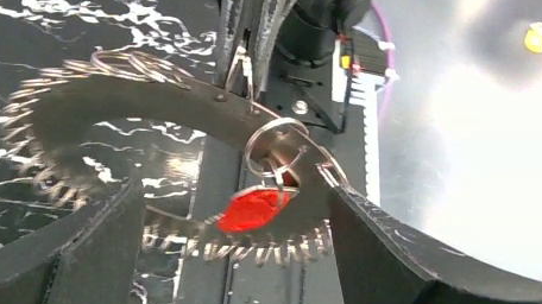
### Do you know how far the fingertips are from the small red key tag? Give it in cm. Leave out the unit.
2.6

